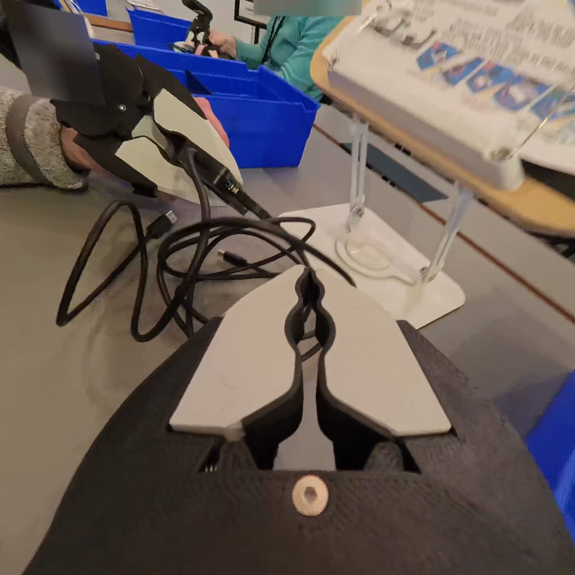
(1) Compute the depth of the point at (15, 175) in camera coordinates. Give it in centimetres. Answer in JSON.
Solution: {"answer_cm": 32.8}
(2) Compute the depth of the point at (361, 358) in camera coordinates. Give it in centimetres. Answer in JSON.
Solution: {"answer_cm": 8.1}
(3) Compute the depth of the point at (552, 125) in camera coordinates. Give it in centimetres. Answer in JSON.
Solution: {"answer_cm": 17.8}
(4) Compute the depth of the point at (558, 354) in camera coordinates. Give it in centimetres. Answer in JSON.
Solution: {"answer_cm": 31.5}
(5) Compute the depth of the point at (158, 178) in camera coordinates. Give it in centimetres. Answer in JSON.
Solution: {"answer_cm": 25.3}
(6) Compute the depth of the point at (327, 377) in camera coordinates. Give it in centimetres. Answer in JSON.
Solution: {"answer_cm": 7.6}
